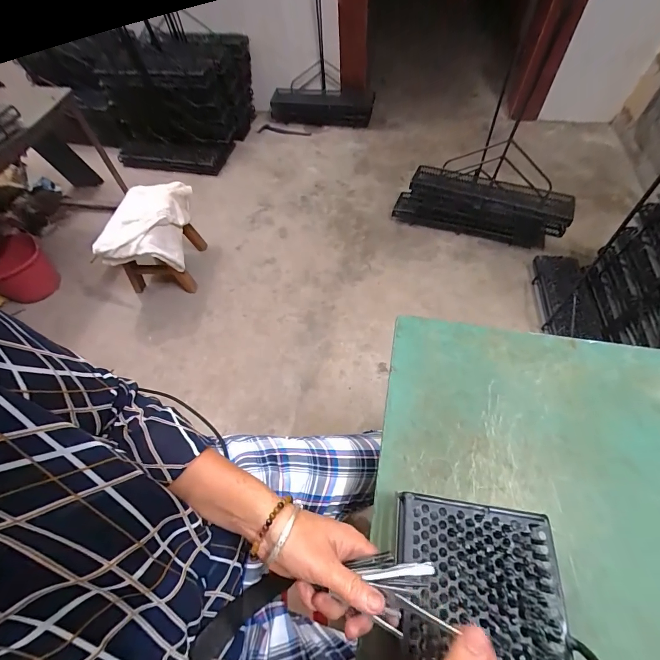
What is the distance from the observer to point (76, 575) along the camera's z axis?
19.9 cm

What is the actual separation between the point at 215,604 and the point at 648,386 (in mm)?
609

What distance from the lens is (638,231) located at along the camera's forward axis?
111.0cm

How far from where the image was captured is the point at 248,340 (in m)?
1.338

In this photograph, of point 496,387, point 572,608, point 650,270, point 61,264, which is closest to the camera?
point 572,608

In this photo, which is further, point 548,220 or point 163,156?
point 163,156

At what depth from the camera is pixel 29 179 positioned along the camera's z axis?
6.431ft

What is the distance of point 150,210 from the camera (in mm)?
1301

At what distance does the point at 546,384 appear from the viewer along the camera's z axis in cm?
48.4

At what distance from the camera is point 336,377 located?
1.168 meters

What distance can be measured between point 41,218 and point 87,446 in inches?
88.96

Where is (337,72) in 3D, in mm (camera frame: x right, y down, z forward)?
(46, -1609, 2095)

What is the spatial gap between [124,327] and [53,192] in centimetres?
127.4

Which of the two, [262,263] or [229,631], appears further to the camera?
[262,263]

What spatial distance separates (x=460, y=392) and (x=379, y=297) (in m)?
0.931

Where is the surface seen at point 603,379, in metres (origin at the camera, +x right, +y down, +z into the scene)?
(0.393, 0.072, 0.480)

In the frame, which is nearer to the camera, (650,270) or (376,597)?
(376,597)

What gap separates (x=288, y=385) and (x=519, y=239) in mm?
1143

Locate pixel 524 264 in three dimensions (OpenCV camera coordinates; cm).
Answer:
(78.3, -26.3, 134.9)

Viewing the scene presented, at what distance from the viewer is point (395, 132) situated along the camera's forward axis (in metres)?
2.159

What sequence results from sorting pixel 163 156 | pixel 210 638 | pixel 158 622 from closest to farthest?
pixel 158 622
pixel 210 638
pixel 163 156

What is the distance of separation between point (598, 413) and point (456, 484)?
0.749 ft

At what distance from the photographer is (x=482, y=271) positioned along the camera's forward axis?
1378 mm
